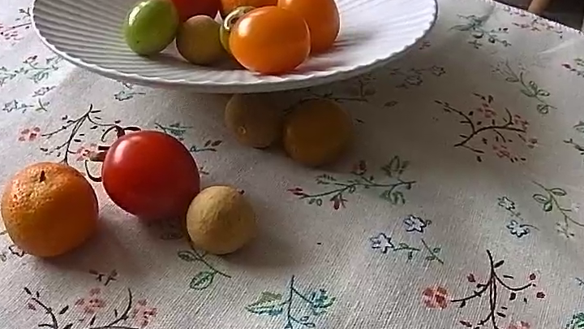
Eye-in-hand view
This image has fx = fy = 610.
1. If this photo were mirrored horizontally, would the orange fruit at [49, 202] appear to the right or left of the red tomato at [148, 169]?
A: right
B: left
A
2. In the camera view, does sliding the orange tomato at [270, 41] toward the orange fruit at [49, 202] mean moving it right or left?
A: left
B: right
A
